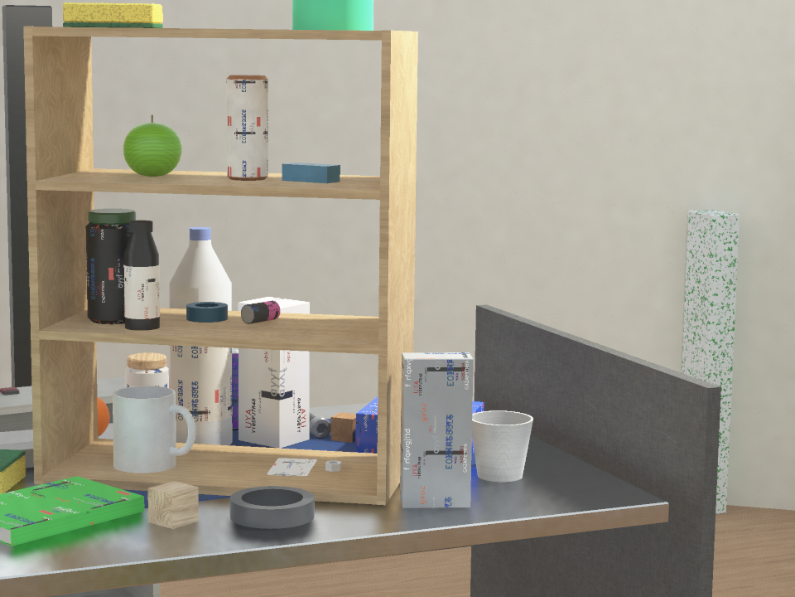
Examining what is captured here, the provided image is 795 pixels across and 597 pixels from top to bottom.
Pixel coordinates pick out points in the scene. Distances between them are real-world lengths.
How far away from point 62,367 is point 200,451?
227mm

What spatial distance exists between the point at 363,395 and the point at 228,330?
3.453 meters

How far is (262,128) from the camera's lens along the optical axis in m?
2.098

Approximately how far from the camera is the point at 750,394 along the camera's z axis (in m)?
5.226

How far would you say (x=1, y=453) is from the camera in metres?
2.142

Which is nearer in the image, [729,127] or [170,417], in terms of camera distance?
[170,417]

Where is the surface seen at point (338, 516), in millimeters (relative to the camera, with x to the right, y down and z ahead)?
(-73, 268, 2003)

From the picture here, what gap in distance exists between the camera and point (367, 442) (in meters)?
2.291

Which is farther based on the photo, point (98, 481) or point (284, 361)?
point (284, 361)

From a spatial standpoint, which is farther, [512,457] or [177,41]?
[177,41]

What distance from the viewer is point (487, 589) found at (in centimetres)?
271.0

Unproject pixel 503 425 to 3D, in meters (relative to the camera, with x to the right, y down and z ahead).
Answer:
(0.139, 0.167, 2.146)

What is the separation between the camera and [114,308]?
2135mm

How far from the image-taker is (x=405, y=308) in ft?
7.038

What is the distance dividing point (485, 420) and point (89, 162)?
651 mm

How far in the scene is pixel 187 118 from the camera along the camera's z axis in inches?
218.83

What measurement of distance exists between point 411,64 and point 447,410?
456mm

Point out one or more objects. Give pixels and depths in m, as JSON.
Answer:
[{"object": "book", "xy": [61, 508], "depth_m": 1.957}]
